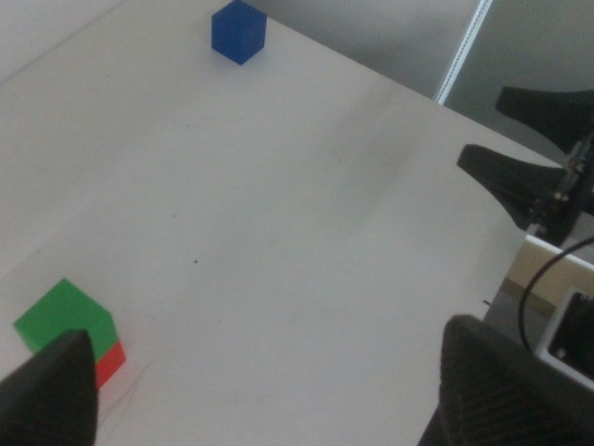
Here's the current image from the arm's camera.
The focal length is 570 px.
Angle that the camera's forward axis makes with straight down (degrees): 34°
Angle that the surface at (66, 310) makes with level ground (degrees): 5°
